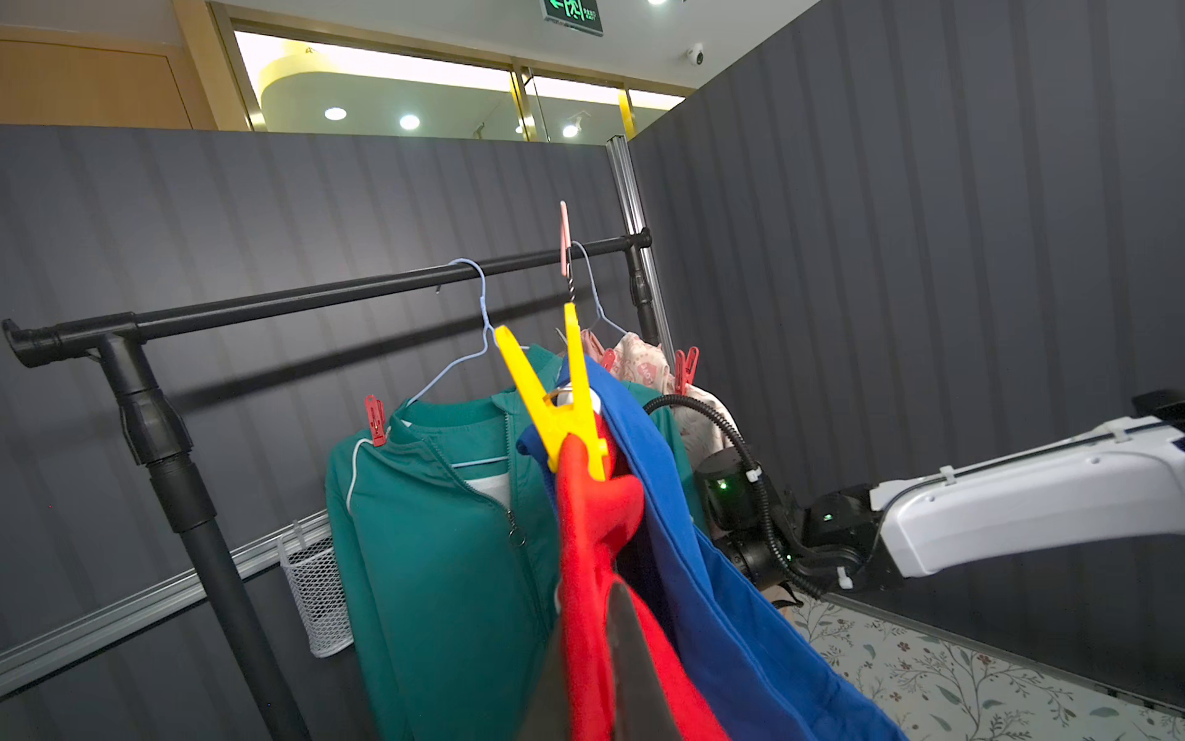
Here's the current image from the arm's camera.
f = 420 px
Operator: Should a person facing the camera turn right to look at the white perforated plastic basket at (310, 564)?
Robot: yes
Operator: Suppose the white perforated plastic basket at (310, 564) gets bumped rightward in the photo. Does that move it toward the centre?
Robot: yes
